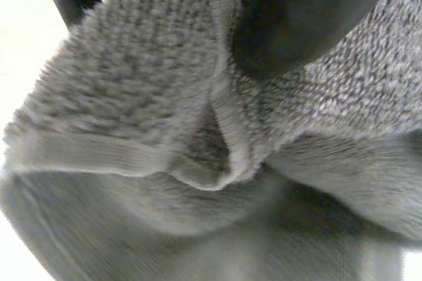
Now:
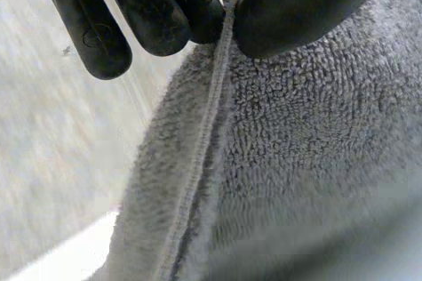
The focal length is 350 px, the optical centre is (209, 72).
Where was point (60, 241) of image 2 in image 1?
out of view
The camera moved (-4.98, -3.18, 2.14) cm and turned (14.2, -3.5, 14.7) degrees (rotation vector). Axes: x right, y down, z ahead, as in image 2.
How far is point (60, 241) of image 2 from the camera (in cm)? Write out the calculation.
Same point in image 1: out of view, so can't triangulate
Depth by eye: about 53.2 cm
